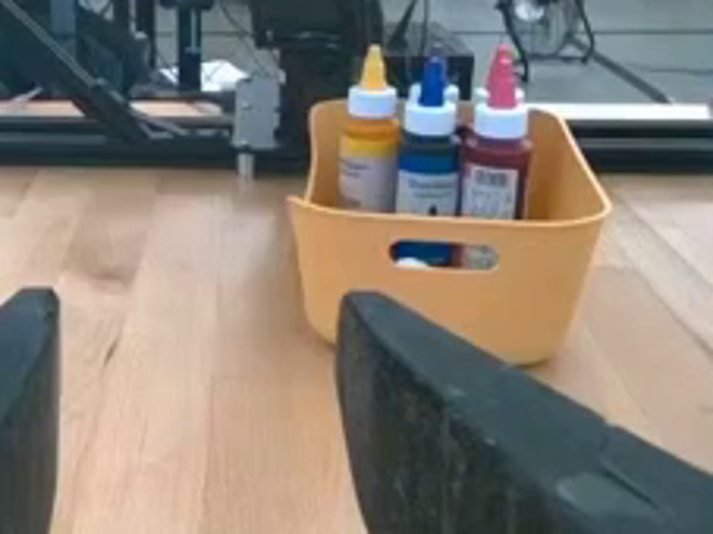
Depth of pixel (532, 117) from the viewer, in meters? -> 0.621 metres
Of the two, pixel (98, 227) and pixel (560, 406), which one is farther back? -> pixel (98, 227)
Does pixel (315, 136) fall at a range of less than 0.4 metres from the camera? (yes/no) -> no
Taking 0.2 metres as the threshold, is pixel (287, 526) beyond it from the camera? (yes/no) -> yes
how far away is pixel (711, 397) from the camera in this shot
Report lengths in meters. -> 0.505 metres
